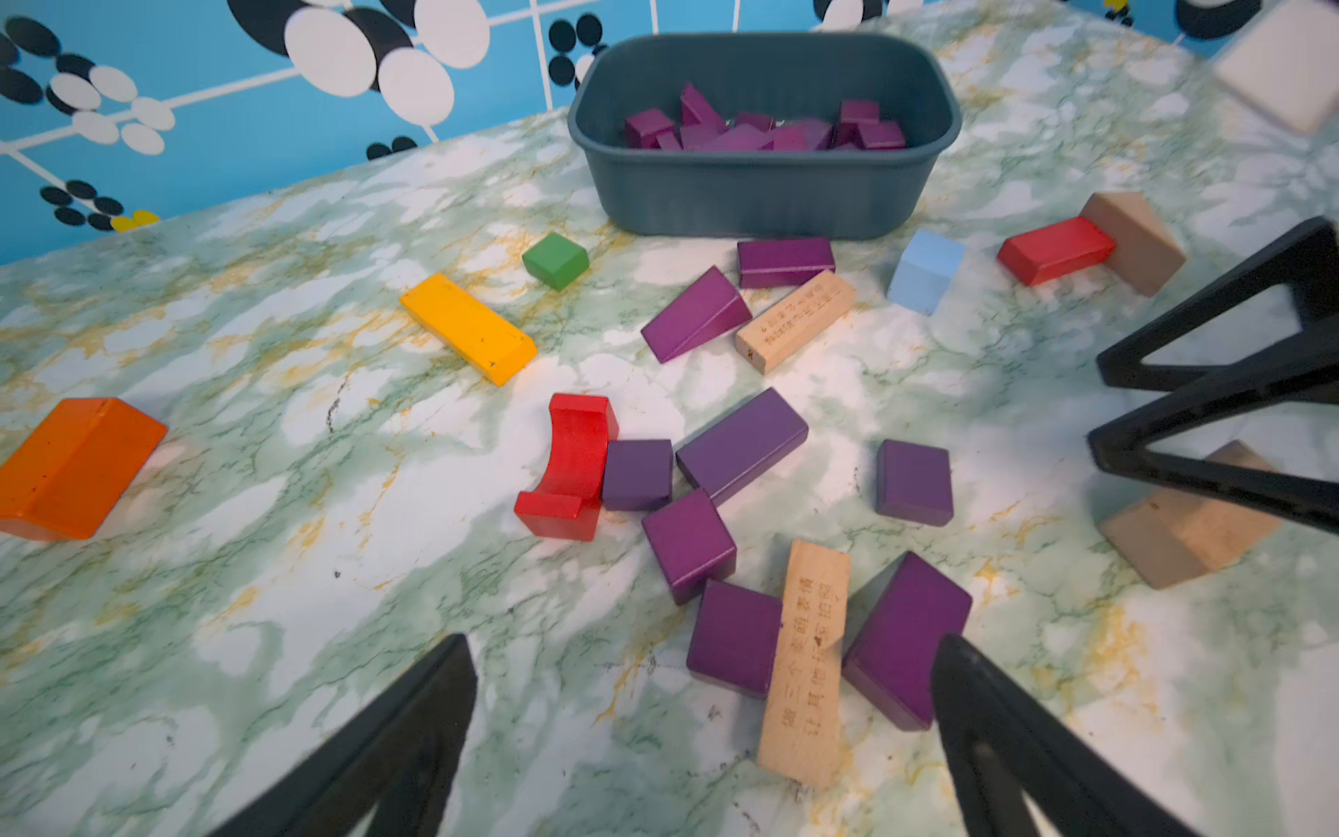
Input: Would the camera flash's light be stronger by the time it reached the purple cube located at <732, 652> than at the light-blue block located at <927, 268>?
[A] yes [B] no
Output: [A] yes
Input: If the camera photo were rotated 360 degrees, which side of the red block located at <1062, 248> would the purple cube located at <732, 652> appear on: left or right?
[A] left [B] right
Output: [A] left
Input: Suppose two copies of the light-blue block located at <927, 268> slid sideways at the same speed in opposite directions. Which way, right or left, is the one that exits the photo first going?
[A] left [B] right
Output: [B] right
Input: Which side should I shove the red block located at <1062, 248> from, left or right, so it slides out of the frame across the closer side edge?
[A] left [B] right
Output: [A] left
